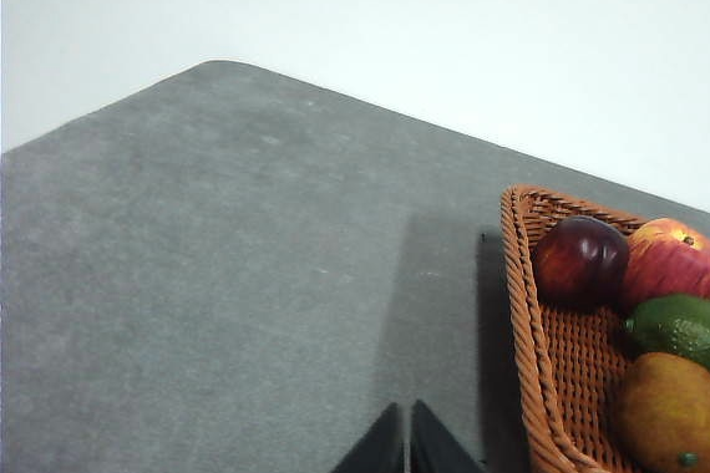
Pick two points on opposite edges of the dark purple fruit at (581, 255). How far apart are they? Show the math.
Real span: about 6.3 cm
Edges: (581, 215), (581, 309)
Span in the image = 309 - 215 = 94 px
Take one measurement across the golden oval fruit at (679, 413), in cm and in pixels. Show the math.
Real span: about 6.1 cm
Edges: (652, 469), (703, 367)
Span in the image = sqrt((703 - 652)^2 + (469 - 367)^2) = 114 px
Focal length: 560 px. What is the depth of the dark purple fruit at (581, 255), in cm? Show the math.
Distance = focal length * real span / span in the image = 560 * 6.3 / 94 = 37.5 cm
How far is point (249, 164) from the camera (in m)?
0.475
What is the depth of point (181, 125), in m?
0.501
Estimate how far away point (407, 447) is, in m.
0.255
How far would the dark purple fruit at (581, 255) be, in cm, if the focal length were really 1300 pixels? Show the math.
Distance = focal length * real span / span in the image = 1300 * 6.3 / 94 = 87.1 cm
